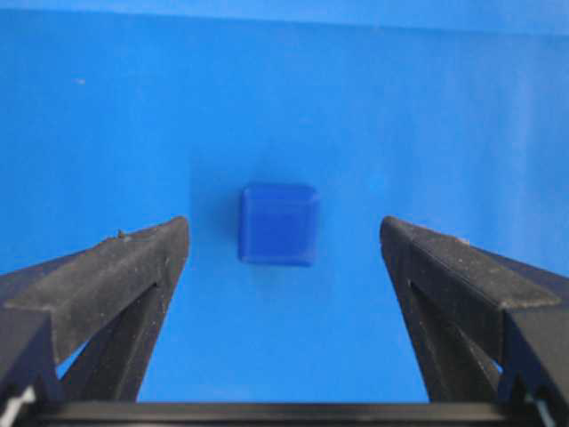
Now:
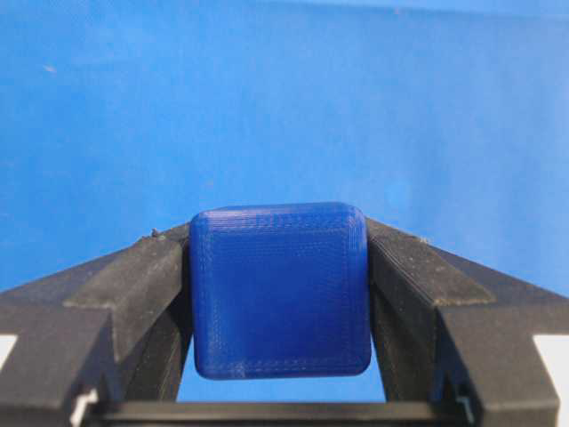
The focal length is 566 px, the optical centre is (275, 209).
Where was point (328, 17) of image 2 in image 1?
[318, 32]
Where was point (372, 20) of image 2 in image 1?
[356, 34]
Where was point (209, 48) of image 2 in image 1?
[216, 61]
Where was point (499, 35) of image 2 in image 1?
[464, 45]
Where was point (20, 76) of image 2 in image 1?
[58, 89]
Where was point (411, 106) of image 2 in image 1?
[388, 108]
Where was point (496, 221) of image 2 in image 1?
[458, 203]
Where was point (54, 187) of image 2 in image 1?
[91, 181]
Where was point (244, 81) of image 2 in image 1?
[246, 89]
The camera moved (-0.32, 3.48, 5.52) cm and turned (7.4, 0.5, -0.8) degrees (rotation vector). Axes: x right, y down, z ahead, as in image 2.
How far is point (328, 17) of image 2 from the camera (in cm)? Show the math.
Match in image 1: (318, 32)
Lens distortion: small
Without the rotation = (318, 32) rotated by (-7.4, -0.5, 0.8) degrees = (314, 110)
Disparity in y = 110 - 17 = 93 px
Pixels from centre = 110 - 209 = -99 px
Depth = (focal length × move down - pixels from centre × move ahead) / disparity = (566 × 3.48 - (-99) × 5.52) / 93 = (1969.68 - (-546.48)) / 93 = 2516.16 / 93 = 27.1 cm
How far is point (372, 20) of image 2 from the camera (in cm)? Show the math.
Match in image 1: (356, 34)
Lens distortion: small
Without the rotation = (356, 34) rotated by (-7.4, -0.5, 0.8) degrees = (350, 113)
Disparity in y = 113 - 20 = 93 px
Pixels from centre = 113 - 209 = -96 px
Depth = (focal length × move down - pixels from centre × move ahead) / disparity = (566 × 3.48 - (-96) × 5.52) / 93 = (1969.68 - (-529.92)) / 93 = 2499.6 / 93 = 26.9 cm
